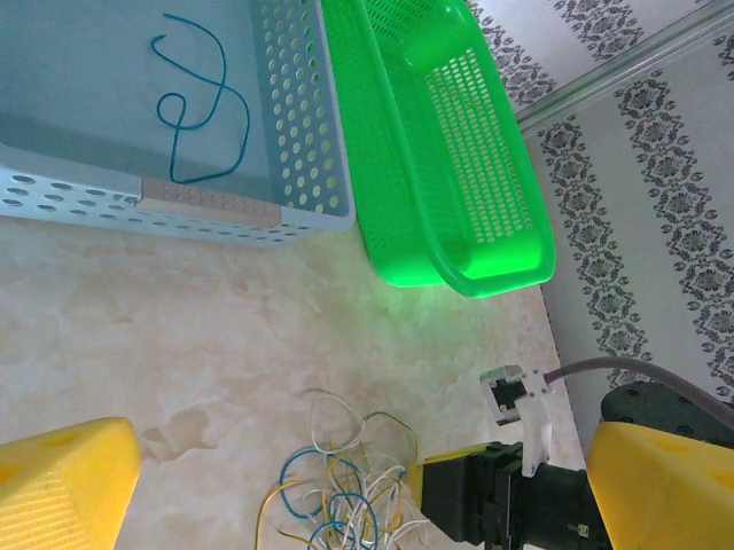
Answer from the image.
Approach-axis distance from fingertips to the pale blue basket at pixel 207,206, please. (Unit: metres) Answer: 0.154
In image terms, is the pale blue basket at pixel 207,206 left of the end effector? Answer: Yes
